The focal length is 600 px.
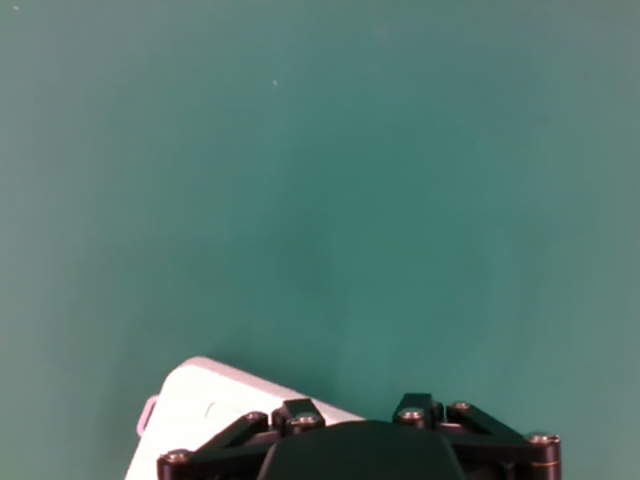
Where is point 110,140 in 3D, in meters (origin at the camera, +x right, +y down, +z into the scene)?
(-0.108, -0.051, 0.323)

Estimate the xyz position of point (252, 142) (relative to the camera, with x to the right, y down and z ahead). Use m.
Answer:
(-0.035, -0.051, 0.320)

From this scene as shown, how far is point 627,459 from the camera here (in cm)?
30.7

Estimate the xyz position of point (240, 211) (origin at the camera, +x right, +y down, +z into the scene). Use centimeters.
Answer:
(-4.1, -1.5, 31.9)

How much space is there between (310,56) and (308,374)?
0.546 feet

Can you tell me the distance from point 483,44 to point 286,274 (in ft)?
0.53

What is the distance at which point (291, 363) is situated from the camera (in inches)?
12.41

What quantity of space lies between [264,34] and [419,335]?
17.8 centimetres

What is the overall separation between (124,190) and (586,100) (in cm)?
24.7

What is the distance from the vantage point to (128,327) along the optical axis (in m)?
0.32

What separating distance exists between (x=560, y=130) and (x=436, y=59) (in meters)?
0.08

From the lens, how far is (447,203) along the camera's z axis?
315 millimetres

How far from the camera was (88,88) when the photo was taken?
324mm

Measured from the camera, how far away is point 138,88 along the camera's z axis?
1.059ft

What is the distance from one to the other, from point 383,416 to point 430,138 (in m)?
0.15

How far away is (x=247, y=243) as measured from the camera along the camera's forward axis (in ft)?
1.04

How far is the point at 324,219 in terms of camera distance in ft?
1.04

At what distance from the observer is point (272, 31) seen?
32.1 centimetres
